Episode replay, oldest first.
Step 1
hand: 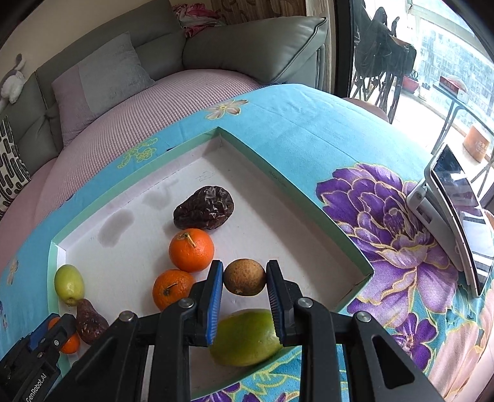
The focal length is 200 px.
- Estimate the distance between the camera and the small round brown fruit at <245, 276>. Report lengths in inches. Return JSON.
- {"value_in": 4.2}
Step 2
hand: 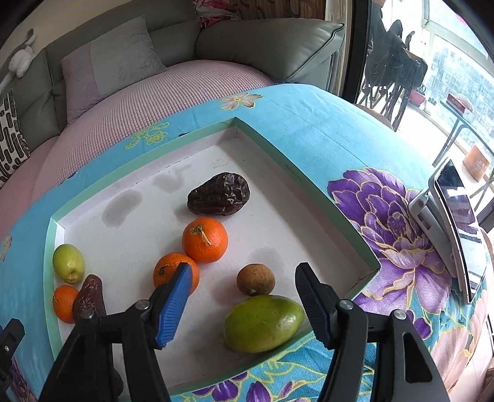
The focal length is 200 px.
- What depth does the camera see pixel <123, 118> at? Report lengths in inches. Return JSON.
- {"value_in": 13.6}
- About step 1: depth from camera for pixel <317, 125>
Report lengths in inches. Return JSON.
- {"value_in": 9.9}
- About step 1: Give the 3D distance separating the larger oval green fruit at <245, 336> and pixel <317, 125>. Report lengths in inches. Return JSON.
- {"value_in": 10.4}
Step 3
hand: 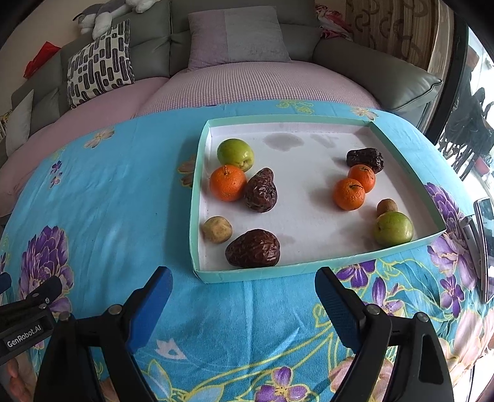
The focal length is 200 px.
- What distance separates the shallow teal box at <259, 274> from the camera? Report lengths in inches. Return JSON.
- {"value_in": 5.7}
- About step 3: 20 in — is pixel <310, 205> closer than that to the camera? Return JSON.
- {"value": true}
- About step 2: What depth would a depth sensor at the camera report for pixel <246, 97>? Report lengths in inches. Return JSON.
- {"value_in": 13.2}
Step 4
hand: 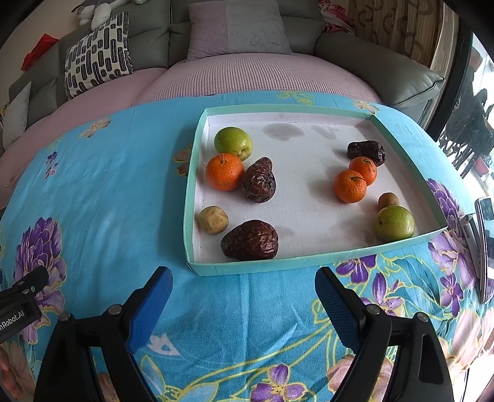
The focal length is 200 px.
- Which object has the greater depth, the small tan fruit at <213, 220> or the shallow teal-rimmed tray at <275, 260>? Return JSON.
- {"value": "small tan fruit"}
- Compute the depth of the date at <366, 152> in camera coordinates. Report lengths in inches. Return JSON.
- {"value_in": 8.6}
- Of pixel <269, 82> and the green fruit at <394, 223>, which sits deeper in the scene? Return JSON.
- {"value": "pixel <269, 82>"}
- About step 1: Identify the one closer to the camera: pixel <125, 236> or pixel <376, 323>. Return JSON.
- {"value": "pixel <376, 323>"}
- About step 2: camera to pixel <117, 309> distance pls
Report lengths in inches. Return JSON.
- {"value_in": 5.0}
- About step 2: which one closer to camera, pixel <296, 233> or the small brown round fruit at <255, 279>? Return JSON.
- {"value": "small brown round fruit at <255, 279>"}
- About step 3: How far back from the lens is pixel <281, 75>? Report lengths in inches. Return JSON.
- {"value_in": 19.3}
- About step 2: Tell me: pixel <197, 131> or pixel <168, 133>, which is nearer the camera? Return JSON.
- {"value": "pixel <197, 131>"}
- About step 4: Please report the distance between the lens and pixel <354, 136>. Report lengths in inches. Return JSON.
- {"value_in": 10.8}
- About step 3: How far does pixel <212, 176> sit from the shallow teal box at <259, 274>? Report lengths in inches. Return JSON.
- {"value_in": 4.3}
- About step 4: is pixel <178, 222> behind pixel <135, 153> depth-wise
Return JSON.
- {"value": false}
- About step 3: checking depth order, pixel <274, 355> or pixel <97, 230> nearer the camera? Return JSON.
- {"value": "pixel <274, 355>"}
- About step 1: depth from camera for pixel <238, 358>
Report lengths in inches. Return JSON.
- {"value_in": 3.4}
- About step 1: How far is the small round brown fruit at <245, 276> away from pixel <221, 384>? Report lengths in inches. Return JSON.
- {"value_in": 3.1}
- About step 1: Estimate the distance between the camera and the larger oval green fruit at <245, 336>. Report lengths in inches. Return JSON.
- {"value_in": 3.6}
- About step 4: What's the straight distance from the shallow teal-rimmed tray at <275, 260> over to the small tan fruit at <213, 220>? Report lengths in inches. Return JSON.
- {"value_in": 2.4}
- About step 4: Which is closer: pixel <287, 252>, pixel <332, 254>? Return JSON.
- {"value": "pixel <332, 254>"}
